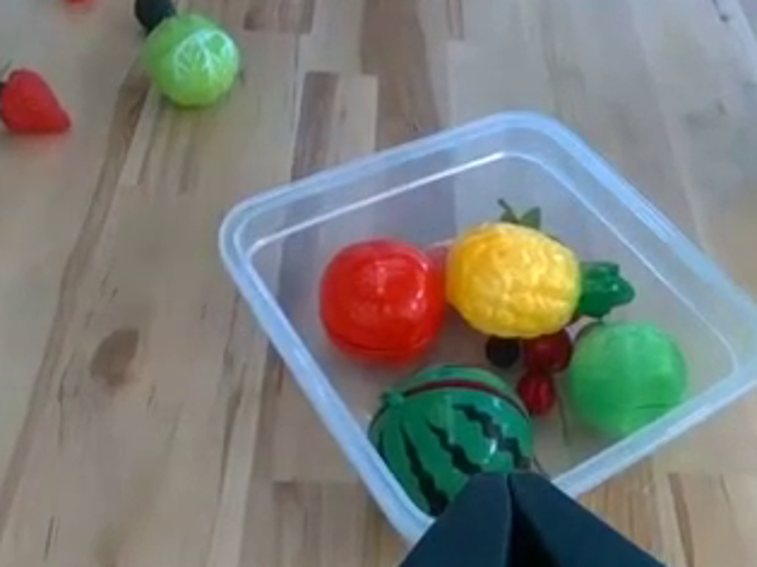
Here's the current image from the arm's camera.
Which has less clearance from the photo's bottom edge, the striped melon ball @ (457, 436) or the red fruit @ (380, 299)?
the striped melon ball
Measuring in pixels up from the bottom edge of the photo, is the striped melon ball @ (457, 436) at a greater height than the red fruit @ (380, 299)?
no
